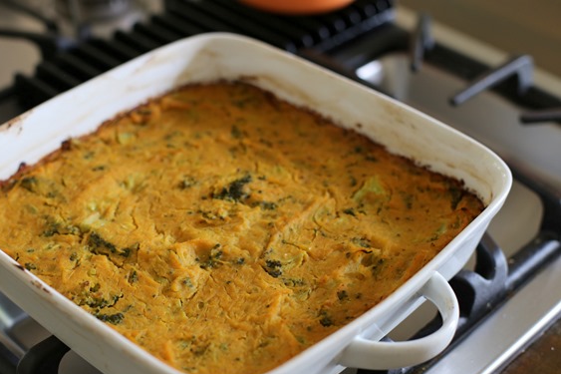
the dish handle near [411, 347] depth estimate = 58.4 centimetres
